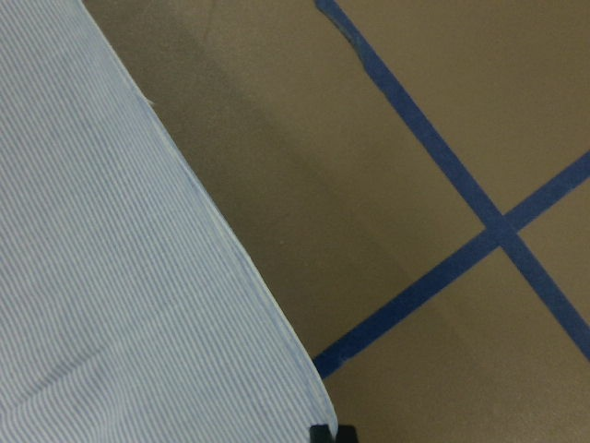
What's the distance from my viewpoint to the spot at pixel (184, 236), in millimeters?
198
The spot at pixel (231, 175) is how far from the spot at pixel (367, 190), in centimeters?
6.5
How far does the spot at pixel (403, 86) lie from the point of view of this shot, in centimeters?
21.1
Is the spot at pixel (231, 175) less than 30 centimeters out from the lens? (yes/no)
Yes
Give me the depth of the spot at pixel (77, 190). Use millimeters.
201
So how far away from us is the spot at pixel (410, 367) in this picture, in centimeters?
19.4
